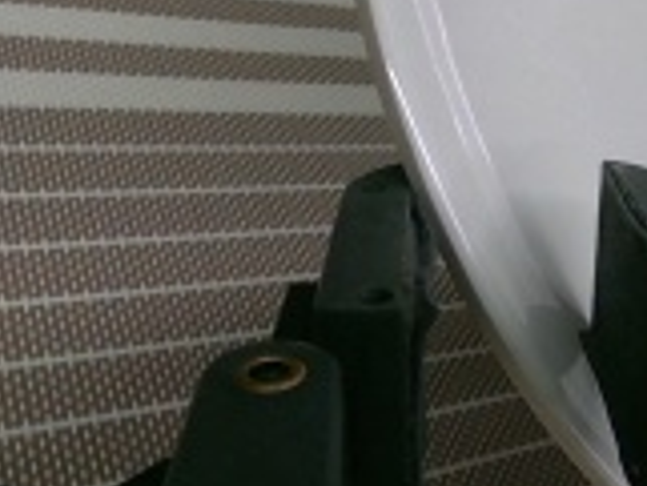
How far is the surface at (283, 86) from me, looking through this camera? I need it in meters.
Roughly 0.238 meters from the viewpoint.

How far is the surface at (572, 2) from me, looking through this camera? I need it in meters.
Roughly 0.125 meters from the viewpoint.

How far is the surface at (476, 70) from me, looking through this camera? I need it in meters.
Roughly 0.107 meters from the viewpoint.

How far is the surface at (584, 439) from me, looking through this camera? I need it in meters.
Roughly 0.090 meters from the viewpoint.

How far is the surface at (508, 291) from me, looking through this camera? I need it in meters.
Roughly 0.092 meters from the viewpoint.

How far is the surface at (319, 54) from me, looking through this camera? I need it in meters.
Roughly 0.251 meters from the viewpoint.

